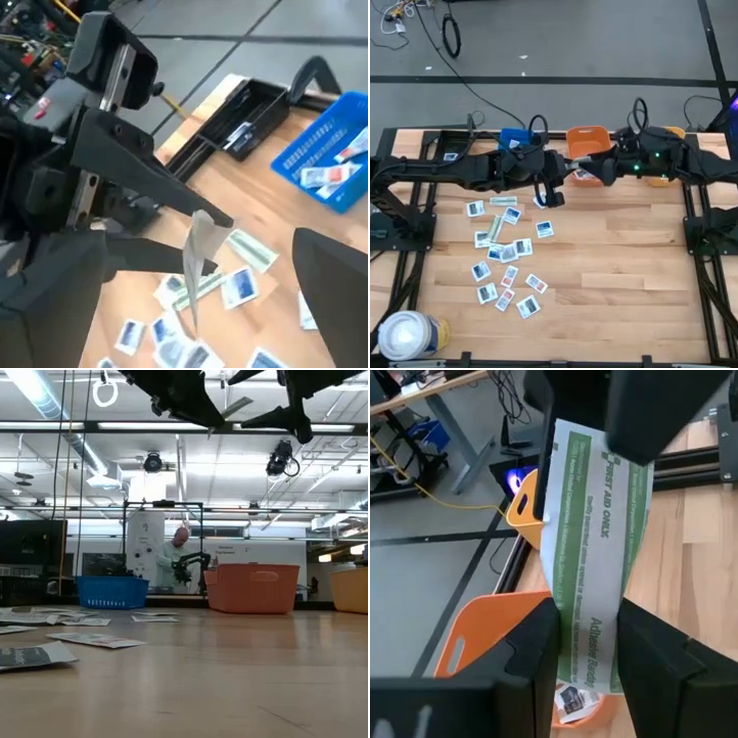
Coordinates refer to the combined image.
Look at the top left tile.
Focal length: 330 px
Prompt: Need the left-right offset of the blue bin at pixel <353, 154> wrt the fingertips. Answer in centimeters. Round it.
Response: right 24 centimeters

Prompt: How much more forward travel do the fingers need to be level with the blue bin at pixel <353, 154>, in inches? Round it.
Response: 14 inches

